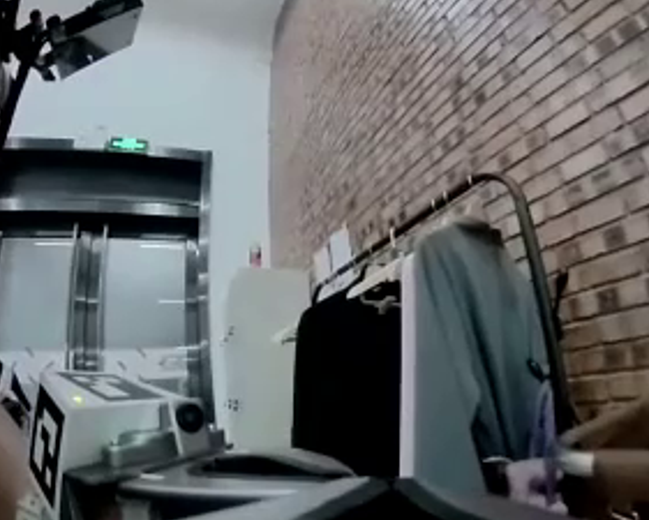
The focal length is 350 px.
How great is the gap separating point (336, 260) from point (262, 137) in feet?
7.054

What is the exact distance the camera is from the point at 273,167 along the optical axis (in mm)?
3189

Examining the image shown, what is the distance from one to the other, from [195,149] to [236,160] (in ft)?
1.307

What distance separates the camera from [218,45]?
3712 millimetres

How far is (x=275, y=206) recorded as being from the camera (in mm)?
3014

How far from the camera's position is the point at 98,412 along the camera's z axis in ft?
0.518

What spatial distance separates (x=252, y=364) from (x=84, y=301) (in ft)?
5.833

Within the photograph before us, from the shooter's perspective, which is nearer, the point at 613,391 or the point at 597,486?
the point at 597,486

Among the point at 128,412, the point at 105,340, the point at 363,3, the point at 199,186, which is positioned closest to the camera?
the point at 128,412

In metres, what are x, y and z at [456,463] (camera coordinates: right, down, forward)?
(0.151, 0.243, 0.351)

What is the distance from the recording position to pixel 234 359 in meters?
1.984

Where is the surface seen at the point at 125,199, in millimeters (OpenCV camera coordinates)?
(-1732, -544, 2962)

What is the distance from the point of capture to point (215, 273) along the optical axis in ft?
9.561

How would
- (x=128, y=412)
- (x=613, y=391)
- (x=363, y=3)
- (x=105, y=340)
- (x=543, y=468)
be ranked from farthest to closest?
(x=105, y=340) > (x=363, y=3) > (x=613, y=391) > (x=543, y=468) > (x=128, y=412)

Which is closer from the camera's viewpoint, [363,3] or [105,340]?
[363,3]

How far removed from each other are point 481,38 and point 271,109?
2931 millimetres

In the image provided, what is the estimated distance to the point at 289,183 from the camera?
2.659 meters

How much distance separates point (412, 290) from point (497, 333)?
0.167 metres

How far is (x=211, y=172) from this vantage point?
3.188m

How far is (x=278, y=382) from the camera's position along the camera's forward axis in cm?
185.9

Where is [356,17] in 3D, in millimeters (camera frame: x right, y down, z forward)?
(134, -1387, 1826)

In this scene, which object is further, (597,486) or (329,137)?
(329,137)

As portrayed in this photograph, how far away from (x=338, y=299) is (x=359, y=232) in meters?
0.767
